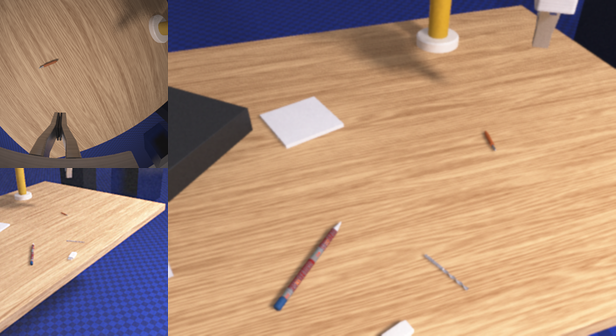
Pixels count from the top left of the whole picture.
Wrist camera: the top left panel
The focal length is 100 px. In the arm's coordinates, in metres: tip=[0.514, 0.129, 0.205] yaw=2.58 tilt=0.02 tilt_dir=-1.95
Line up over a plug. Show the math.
Plug: pixel (48, 64)
Spot straight below the gripper: (65, 82)
Error right in the picture: about -0.041 m
Error up in the picture: about 0.048 m
Picture right, in the arm's axes = (cos(yaw), sin(yaw)) = (cos(2.58), sin(2.58)) = (-0.846, 0.533)
Picture up, in the arm's axes = (-sin(yaw), cos(yaw)) = (-0.533, -0.846)
Move = error right * picture right + error up * picture up = -0.041 * (-0.846, 0.533) + 0.048 * (-0.533, -0.846) = (0.009, -0.062) m
Goal = tip + move = (0.514, 0.129) + (0.009, -0.062) = (0.523, 0.067) m
Distance to move = sqrt(0.009^2 + (-0.062)^2) = 0.063 m
Lined up before moving (within 0.02 m)? 0.063 >= 0.02, so no
